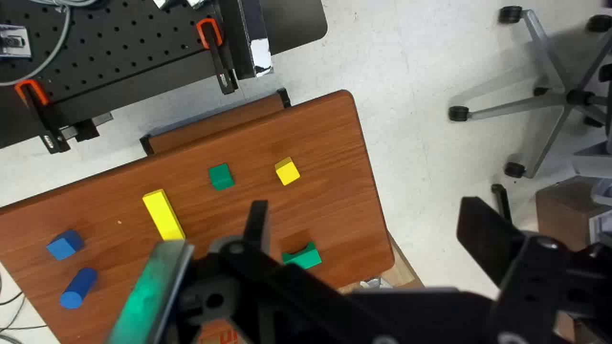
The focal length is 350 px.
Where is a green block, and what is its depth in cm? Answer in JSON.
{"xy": [222, 180], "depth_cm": 53.1}
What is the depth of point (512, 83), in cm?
143.7
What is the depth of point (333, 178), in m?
0.587
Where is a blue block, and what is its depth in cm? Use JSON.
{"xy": [67, 244], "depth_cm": 51.3}
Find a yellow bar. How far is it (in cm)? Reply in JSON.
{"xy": [156, 199], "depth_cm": 52.7}
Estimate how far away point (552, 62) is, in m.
1.288
